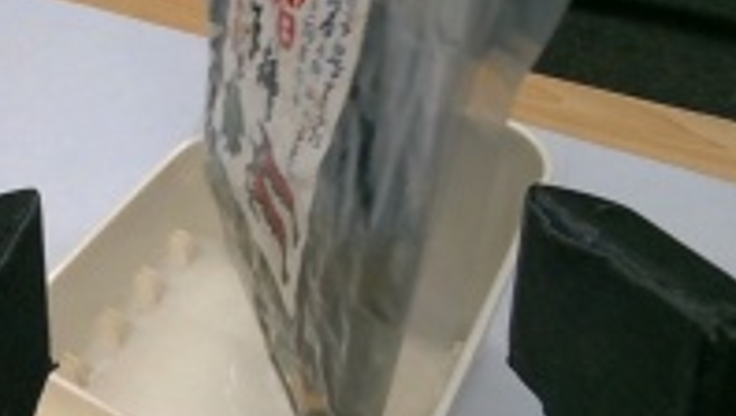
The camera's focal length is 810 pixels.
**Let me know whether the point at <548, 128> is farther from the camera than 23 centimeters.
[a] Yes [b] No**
a

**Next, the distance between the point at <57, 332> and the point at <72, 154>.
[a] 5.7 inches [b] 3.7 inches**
a

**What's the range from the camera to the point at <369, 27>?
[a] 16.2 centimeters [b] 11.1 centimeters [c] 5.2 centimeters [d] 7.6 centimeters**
a

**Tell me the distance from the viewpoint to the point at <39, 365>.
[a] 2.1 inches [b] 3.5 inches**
b

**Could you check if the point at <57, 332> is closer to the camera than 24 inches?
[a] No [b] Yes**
b

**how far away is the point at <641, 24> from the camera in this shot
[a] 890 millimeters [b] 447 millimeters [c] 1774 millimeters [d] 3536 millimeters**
c

